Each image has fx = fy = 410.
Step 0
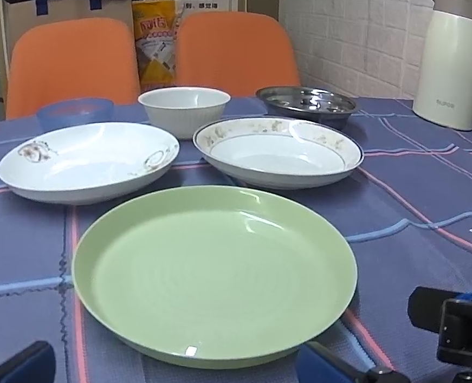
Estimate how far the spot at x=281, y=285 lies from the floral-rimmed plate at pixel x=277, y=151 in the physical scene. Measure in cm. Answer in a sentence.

A string stretched from the floral-rimmed plate at pixel x=277, y=151 to the spot at x=281, y=285 would measure 23.4 cm.

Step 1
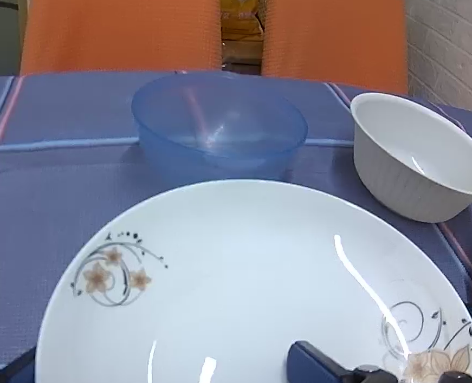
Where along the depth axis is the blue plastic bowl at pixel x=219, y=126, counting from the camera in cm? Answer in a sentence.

Looking through the camera, the blue plastic bowl at pixel x=219, y=126 is about 28.2 cm away.

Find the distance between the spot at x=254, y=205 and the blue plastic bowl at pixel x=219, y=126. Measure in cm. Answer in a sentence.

The vector from the spot at x=254, y=205 to the blue plastic bowl at pixel x=219, y=126 has a length of 11.5 cm.

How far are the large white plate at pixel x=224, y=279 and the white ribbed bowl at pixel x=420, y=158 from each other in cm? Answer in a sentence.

The segment joining the large white plate at pixel x=224, y=279 and the white ribbed bowl at pixel x=420, y=158 has a length of 20.9 cm.

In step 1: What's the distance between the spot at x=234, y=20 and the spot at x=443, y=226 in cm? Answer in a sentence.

As the crow flies, the spot at x=234, y=20 to the spot at x=443, y=226 is 97.1 cm.

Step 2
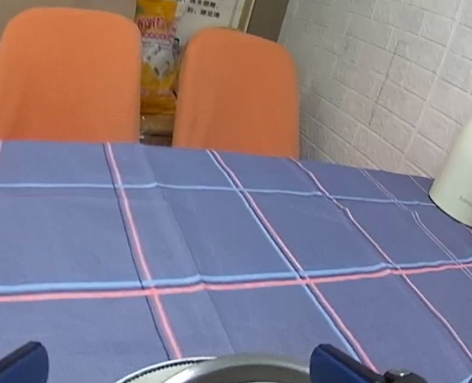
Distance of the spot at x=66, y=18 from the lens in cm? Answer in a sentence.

Relative to the camera, the spot at x=66, y=18 sits at a depth of 80.6 cm.

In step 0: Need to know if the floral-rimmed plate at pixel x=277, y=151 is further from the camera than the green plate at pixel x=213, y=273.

yes

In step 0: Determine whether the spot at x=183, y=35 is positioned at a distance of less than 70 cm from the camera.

no

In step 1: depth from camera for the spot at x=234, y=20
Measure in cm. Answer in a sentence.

In camera coordinates, the spot at x=234, y=20 has a depth of 107.5 cm.

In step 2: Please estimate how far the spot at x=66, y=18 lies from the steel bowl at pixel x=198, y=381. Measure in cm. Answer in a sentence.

The actual distance between the spot at x=66, y=18 and the steel bowl at pixel x=198, y=381 is close to 87.6 cm.

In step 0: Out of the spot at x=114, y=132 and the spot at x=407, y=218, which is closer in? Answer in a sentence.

Of the spot at x=114, y=132 and the spot at x=407, y=218, the camera is closer to the spot at x=407, y=218.

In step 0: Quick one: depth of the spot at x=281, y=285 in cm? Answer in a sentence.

The distance between the lens and the spot at x=281, y=285 is 25.2 cm.

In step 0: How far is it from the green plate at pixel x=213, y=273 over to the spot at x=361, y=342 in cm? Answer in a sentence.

distance from the green plate at pixel x=213, y=273 to the spot at x=361, y=342 is roughly 10.5 cm

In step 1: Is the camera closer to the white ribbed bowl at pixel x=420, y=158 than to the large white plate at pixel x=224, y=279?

no

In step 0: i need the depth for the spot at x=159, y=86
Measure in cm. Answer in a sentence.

Along the camera's viewing axis, the spot at x=159, y=86 is 137.5 cm out.

